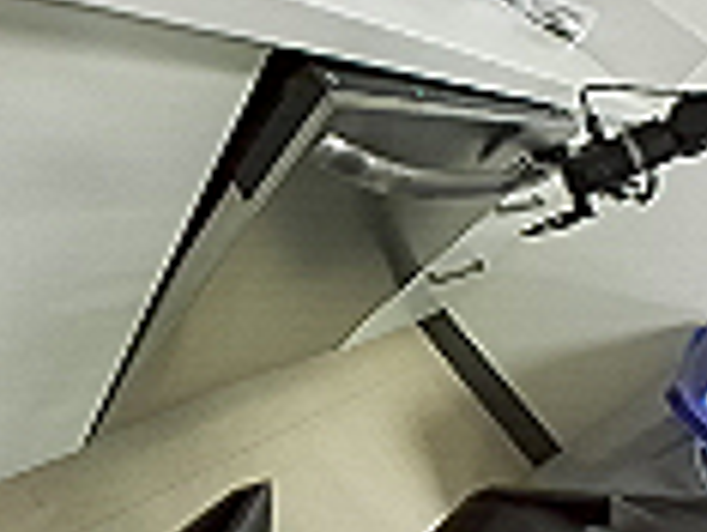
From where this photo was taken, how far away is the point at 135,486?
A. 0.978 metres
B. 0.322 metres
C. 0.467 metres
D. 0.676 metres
A
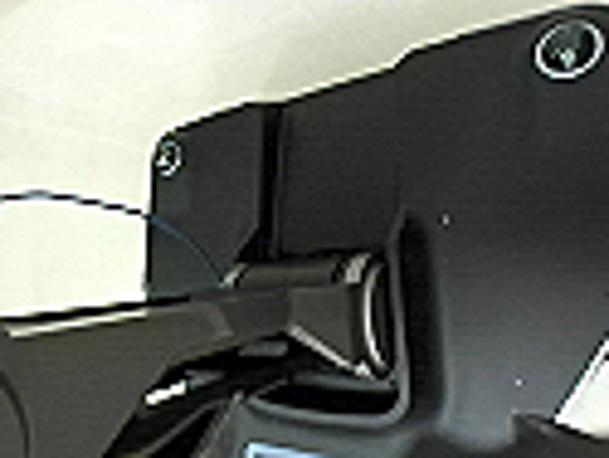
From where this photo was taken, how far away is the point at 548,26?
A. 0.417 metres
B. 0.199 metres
A
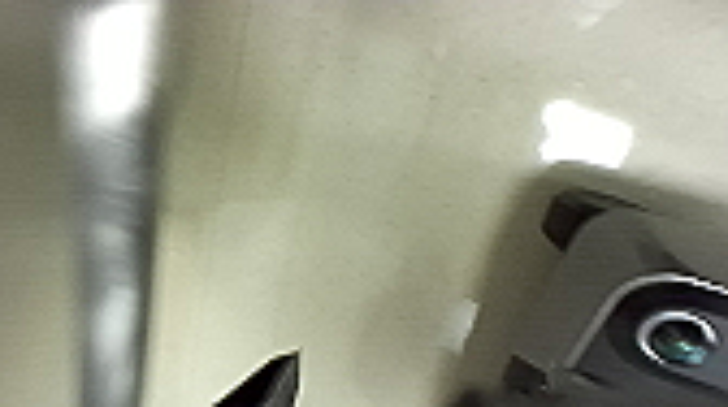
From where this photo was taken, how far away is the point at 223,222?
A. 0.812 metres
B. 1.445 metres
A
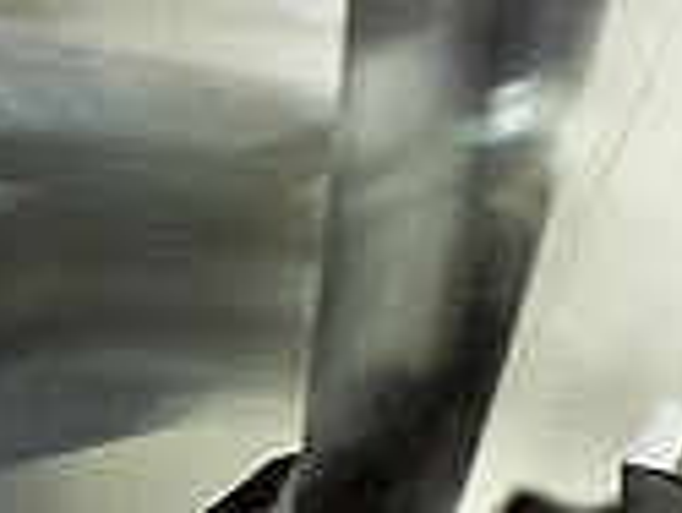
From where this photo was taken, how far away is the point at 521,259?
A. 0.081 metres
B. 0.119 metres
A
